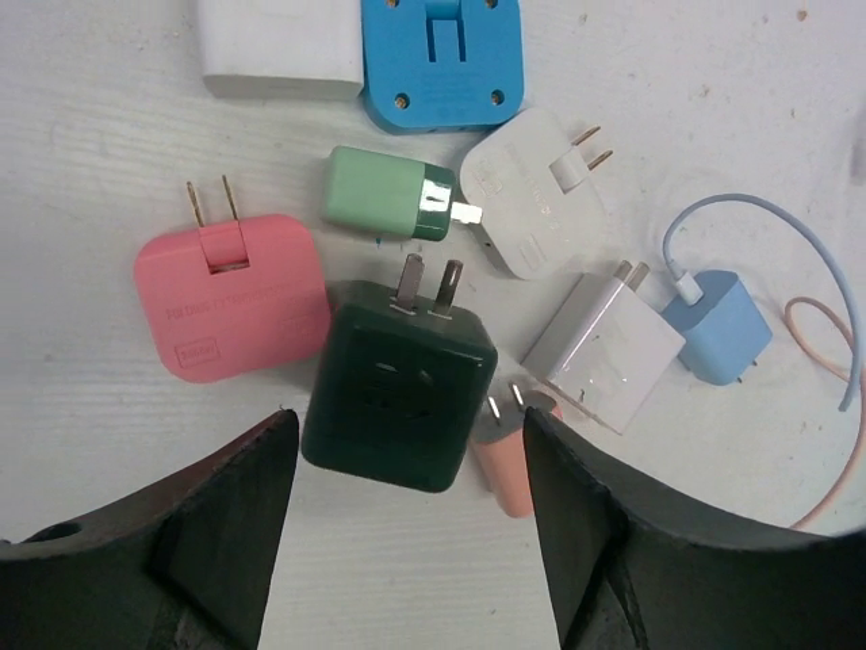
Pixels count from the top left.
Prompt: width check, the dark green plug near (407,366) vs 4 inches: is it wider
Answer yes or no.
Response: no

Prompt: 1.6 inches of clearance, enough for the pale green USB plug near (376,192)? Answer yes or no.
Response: yes

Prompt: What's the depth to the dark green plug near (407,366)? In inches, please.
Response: 6.5 inches

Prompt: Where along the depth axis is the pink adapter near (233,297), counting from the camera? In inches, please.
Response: 7.7 inches

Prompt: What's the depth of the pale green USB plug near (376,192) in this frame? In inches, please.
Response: 7.3 inches

